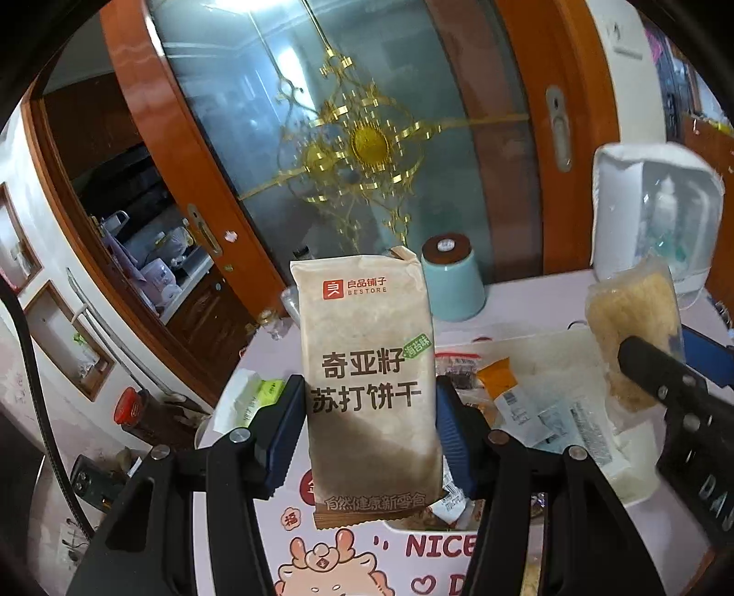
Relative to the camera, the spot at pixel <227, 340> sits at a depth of 146cm.
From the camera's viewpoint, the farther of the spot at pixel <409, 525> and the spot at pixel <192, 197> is the spot at pixel <192, 197>.
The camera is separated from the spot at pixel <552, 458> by 6cm.
